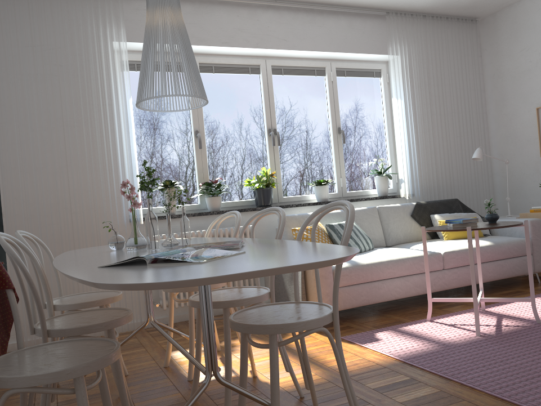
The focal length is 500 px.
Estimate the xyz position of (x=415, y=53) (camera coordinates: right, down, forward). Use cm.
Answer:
(158, -163, 548)

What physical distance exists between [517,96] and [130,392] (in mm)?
5041

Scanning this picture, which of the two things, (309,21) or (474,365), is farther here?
(309,21)

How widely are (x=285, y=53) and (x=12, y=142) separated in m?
2.66

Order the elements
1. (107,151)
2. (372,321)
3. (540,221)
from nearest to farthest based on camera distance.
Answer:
(372,321), (107,151), (540,221)

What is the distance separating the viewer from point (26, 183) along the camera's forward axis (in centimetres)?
386

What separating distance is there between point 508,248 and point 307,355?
3041 millimetres

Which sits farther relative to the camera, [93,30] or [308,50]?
[308,50]

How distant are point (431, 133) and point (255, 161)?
201cm

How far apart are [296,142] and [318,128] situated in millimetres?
305

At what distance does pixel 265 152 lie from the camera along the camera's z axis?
16.6 ft

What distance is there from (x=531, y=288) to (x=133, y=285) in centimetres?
295

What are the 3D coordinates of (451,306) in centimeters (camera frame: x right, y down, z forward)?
(145, 83, 400)

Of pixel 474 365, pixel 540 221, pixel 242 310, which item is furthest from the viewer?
pixel 540 221

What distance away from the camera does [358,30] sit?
17.3ft

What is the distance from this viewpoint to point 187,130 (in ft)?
15.5

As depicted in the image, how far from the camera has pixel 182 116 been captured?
15.5 feet

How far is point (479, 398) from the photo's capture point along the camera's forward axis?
2183 millimetres

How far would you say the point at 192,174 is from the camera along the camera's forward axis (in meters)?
4.73

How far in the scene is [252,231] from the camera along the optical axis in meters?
2.67

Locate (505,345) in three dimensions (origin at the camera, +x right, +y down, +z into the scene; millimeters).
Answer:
(1344, 816, 2858)

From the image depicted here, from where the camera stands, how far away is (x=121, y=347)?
11.9 ft

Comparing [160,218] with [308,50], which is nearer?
[160,218]
